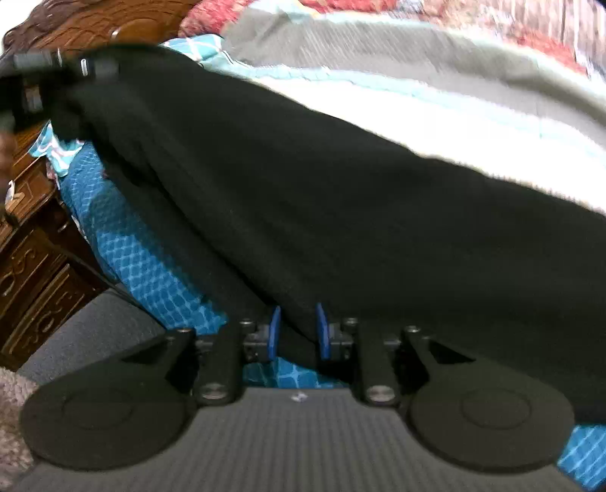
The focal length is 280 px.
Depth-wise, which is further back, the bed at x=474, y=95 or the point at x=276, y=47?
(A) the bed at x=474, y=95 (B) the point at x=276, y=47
B
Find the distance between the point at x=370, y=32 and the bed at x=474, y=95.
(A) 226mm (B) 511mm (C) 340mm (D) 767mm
C
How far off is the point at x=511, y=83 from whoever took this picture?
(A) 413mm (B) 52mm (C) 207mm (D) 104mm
A
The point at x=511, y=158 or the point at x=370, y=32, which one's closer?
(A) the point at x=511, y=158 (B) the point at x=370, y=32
A
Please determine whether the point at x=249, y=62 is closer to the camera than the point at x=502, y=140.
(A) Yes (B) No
B
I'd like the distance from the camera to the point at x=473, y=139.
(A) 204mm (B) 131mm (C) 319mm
C
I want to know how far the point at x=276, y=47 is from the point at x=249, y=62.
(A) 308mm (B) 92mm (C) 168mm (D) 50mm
B
